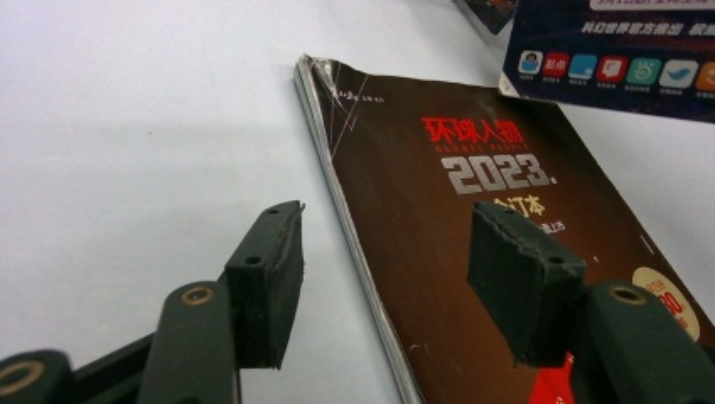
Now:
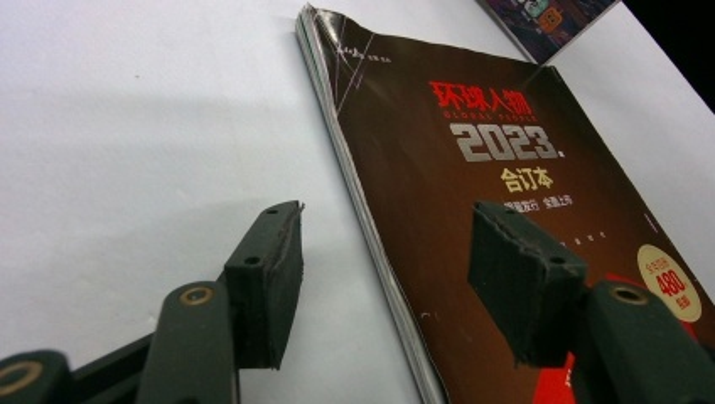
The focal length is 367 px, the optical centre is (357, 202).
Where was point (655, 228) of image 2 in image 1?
[651, 250]
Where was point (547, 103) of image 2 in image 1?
[539, 130]
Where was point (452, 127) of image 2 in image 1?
[444, 161]
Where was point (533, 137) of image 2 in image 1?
[525, 165]
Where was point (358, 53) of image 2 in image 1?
[352, 95]
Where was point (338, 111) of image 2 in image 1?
[332, 155]
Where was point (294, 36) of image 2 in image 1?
[292, 83]
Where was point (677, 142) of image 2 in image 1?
[677, 160]
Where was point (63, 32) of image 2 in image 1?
[87, 96]
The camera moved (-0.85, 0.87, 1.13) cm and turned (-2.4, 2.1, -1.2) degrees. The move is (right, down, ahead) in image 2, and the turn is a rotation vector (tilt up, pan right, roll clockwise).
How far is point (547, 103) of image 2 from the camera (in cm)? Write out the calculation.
Match in image 1: (539, 130)
Lens distortion: small
Corrected for the turn = (539, 130) rotated by (2.4, -2.1, 1.2) degrees = (526, 119)
Disparity in x = 526 − 547 = -21 px
Pixels from centre = 526 − 357 = 169 px
Depth = (focal length × move right − pixels from centre × move ahead) / disparity = (367 × (-0.85) − 169 × 1.13) / (-21) = (-311.95 − 190.97) / (-21) = -502.92 / (-21) = 23.9 cm
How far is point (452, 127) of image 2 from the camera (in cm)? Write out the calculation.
Match in image 1: (444, 161)
Lens distortion: small
Corrected for the turn = (444, 161) rotated by (2.4, -2.1, 1.2) degrees = (431, 147)
Disparity in x = 431 − 452 = -21 px
Pixels from centre = 431 − 357 = 74 px
Depth = (focal length × move right − pixels from centre × move ahead) / disparity = (367 × (-0.85) − 74 × 1.13) / (-21) = (-311.95 − 83.62) / (-21) = -395.57 / (-21) = 18.8 cm
